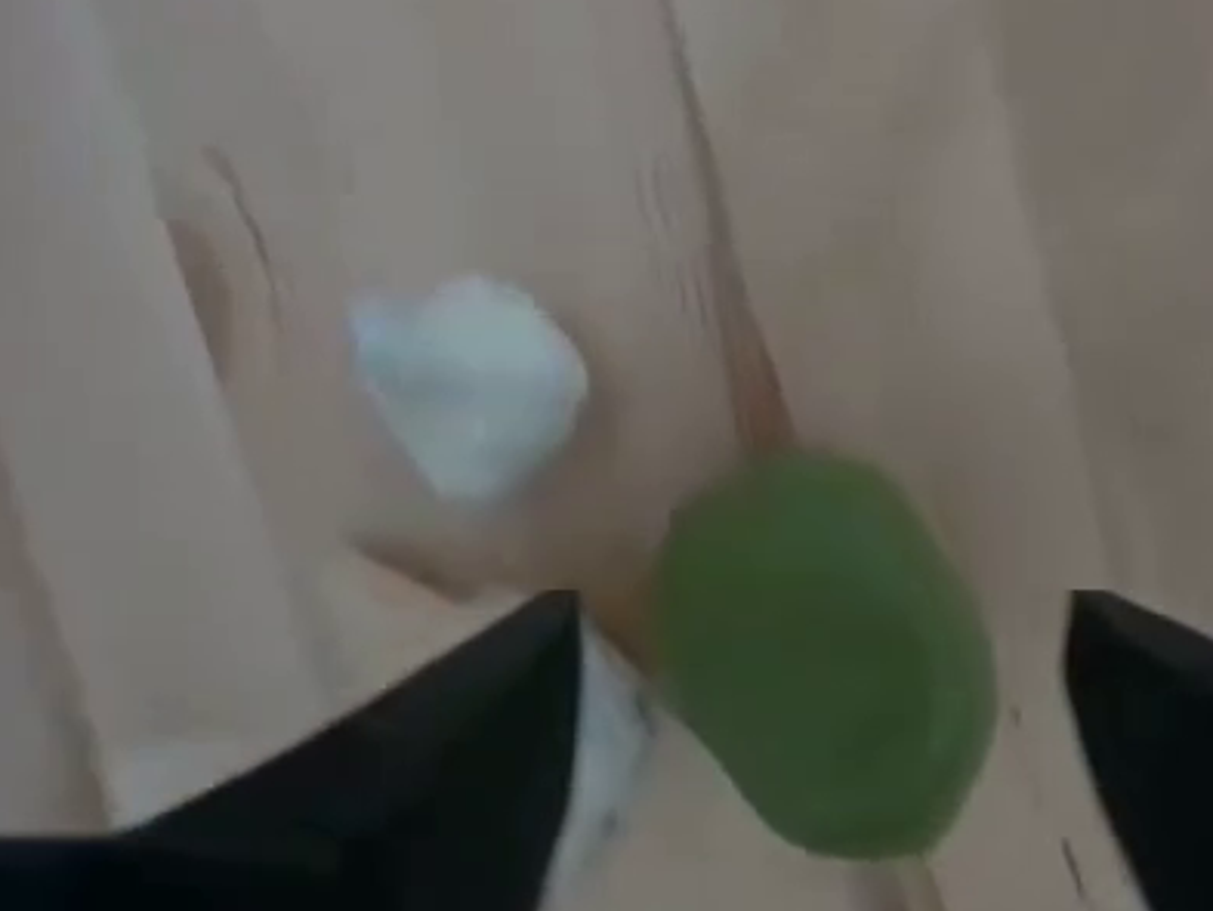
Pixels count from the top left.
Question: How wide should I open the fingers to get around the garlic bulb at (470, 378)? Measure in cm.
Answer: 2.9 cm.

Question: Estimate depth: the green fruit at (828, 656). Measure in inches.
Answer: 5.2 in.

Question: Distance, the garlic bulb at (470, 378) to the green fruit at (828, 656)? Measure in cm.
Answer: 6.4 cm.

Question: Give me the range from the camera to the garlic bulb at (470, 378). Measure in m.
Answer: 0.145 m.

